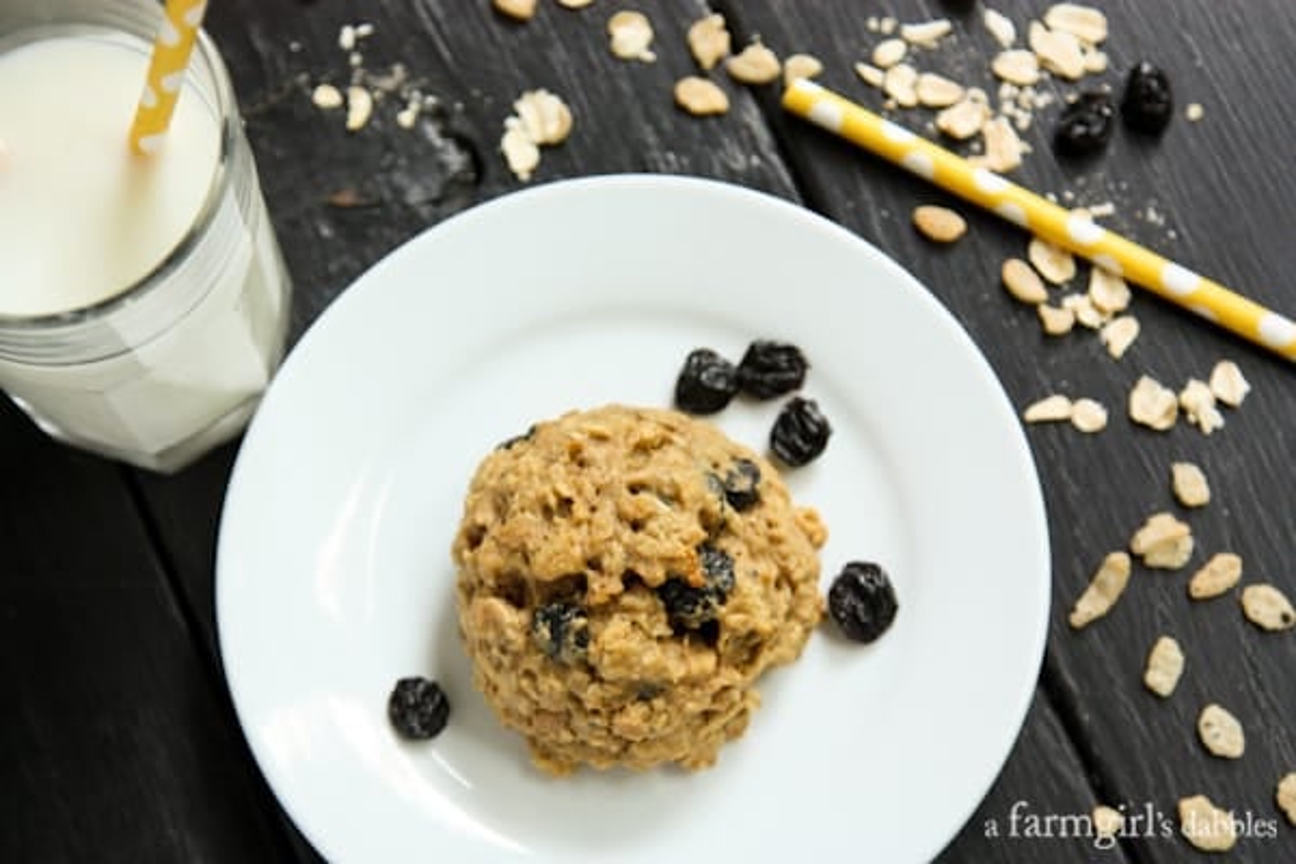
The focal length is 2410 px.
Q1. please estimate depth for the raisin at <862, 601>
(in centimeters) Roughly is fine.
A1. 43 cm, roughly.

